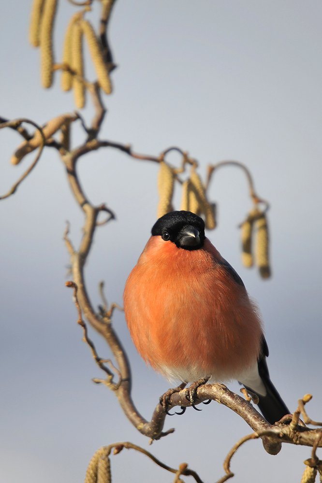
10 inches: is the catkin at (x=77, y=64) farther than that from the camera? Answer in JSON. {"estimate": true}
Identify the one closer to the camera: the thin twig at (x=89, y=340) or the point at (x=197, y=238). Answer in JSON. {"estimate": "thin twig at (x=89, y=340)"}
Find the depth of the point at (x=204, y=254). [inches] Answer in JSON. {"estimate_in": 14.4}
Depth reading at the point at (x=172, y=297)? [inches] Answer in JSON. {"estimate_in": 13.4}
The point at (x=192, y=352) is how far from the camera? [inches] Answer in JSON. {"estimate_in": 13.5}
What's the distance between the catkin at (x=77, y=64) and the thin twig at (x=89, y=340)? [inches] Answer in JSON. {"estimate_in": 6.5}
What is the distance between the point at (x=192, y=352) and the point at (x=204, y=254), measured point to point? [inches] Answer in JSON. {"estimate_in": 2.1}
